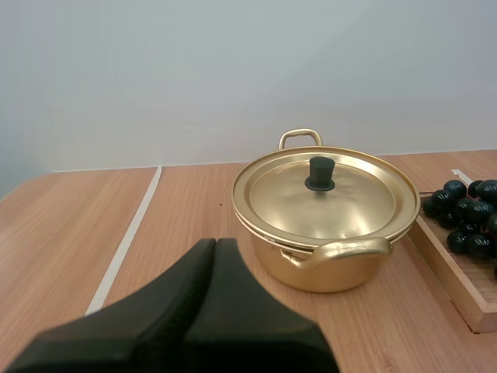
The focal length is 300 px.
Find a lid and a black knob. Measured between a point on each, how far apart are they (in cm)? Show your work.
Lid: at (306, 197), depth ≈ 27.4 cm
Black knob: at (321, 166), depth ≈ 26.9 cm
Offset across the image ≈ 3.1 cm
Depth offset = 27.4 - 26.9 = 0.5 cm
Total distance = √(offset across the image² + depth offset²) = √(3.1² + 0.5²) = 3.1 cm
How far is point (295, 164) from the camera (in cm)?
34.4
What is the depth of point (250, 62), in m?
0.424
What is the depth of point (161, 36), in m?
0.404
